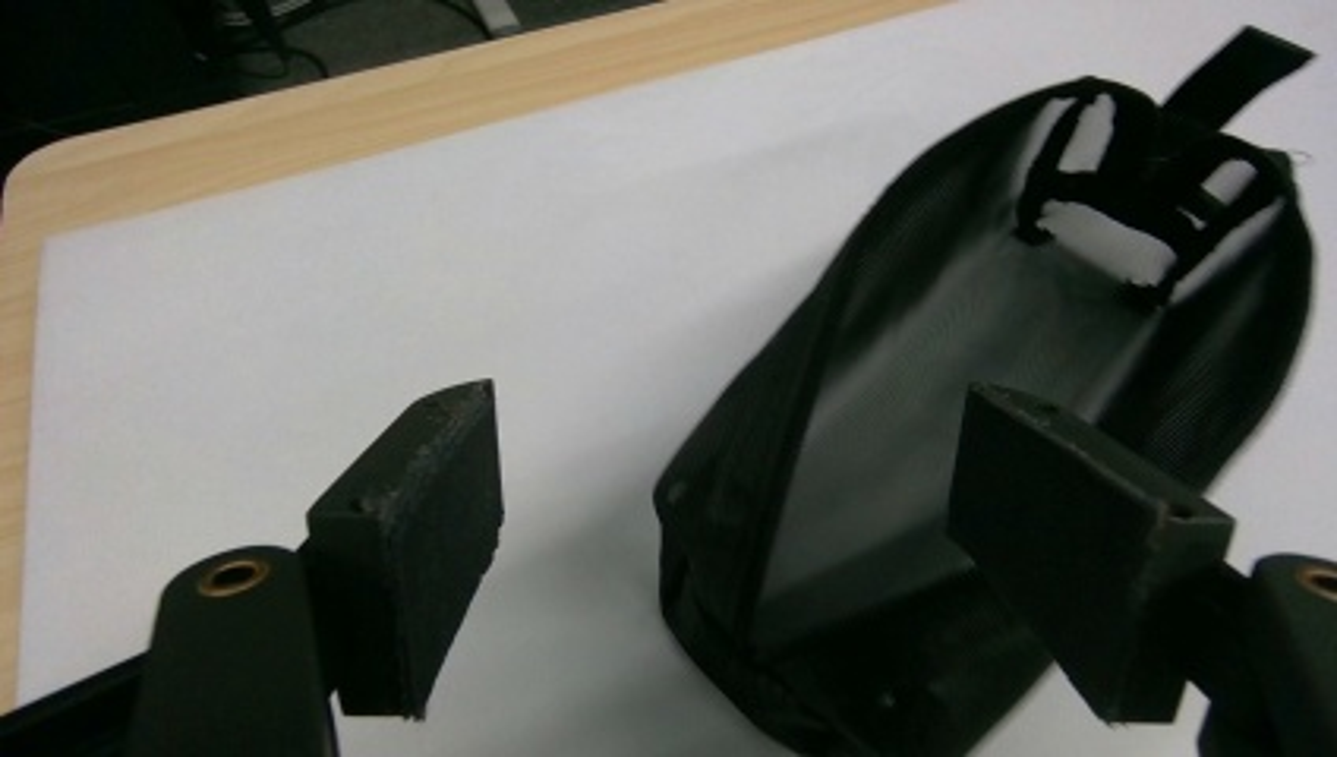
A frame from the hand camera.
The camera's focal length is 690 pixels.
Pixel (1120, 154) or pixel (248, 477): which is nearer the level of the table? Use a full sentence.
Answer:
Of pixel (1120, 154) and pixel (248, 477), pixel (248, 477) is lower.
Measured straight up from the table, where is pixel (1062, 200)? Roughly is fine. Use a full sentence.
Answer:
Pixel (1062, 200) is 16 millimeters above the table.
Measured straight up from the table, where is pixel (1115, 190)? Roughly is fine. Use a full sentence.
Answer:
Relative to the table, the height of pixel (1115, 190) is 23 millimeters.
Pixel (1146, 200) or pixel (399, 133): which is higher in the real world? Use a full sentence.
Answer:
Of pixel (1146, 200) and pixel (399, 133), pixel (1146, 200) is higher.
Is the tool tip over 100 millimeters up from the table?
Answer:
no
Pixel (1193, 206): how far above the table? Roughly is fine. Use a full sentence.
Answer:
Measured up from the table, pixel (1193, 206) is at 25 millimeters.
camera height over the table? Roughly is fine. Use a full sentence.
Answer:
The lens's height over the table is 163 millimeters.
